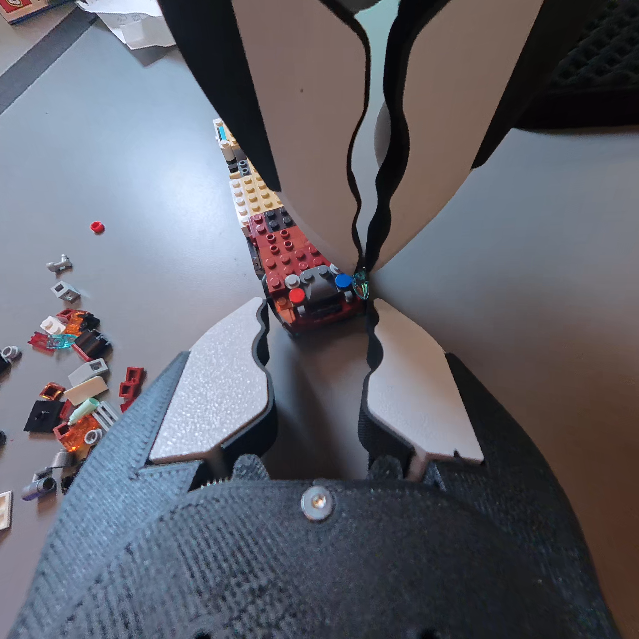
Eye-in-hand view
* **range to the spot at x=627, y=479:** 119 millimetres
* **nearer the camera, the brick model at x=294, y=262 or the lone red stud at x=97, y=226:** The brick model
* **camera depth of the grey bench at x=139, y=173:** 214 millimetres
* **measured depth of the spot at x=227, y=375:** 82 millimetres
* **the grey bench at x=139, y=173 → the lone red stud at x=97, y=226 length:** 56 millimetres
